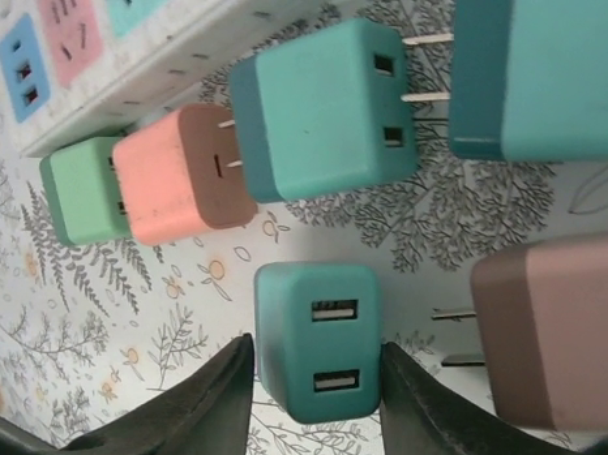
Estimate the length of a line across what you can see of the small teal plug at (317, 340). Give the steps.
Actual size: about 4.2 cm
Edges: (317, 264), (317, 423)
Size in pixels = 423 - 264 = 159 px
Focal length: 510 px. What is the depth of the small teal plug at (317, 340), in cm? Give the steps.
Depth = focal length * actual size / size in pixels = 510 * 4.2 / 159 = 13.5 cm
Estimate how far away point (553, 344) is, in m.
0.11
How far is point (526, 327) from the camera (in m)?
0.11
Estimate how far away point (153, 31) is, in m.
0.16
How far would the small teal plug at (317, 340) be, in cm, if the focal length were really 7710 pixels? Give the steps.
Depth = focal length * actual size / size in pixels = 7710 * 4.2 / 159 = 203.7 cm
